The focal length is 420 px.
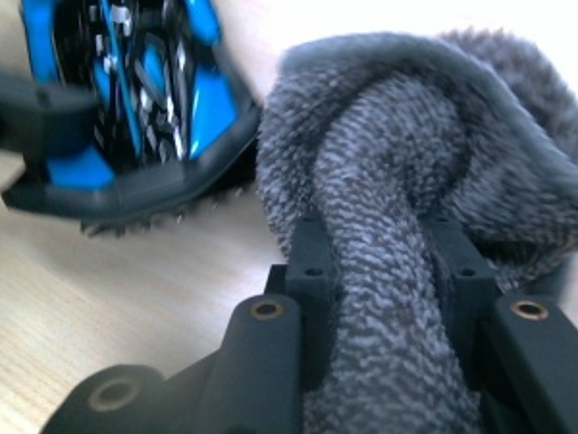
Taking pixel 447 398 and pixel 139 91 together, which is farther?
pixel 139 91

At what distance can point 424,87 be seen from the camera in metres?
0.084

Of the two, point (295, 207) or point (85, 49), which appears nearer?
point (295, 207)

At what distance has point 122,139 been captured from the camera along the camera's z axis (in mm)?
119

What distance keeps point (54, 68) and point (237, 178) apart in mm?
66

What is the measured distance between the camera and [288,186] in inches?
3.74

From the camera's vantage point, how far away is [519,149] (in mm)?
78

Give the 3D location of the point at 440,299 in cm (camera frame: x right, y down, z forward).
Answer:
(2.7, 1.5, 7.3)

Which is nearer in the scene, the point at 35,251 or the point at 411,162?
the point at 411,162

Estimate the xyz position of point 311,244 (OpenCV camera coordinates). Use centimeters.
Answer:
(0.5, 0.5, 8.2)

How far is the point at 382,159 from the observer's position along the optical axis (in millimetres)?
84

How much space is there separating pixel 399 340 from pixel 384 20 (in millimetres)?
146

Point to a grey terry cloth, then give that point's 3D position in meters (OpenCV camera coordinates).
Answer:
[376, 178], at (0.018, -0.008, 0.083)

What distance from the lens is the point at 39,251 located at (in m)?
0.140

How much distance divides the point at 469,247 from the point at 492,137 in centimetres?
2.3

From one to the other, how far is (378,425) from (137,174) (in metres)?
0.083

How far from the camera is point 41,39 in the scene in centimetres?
14.8

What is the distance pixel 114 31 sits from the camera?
0.129 meters
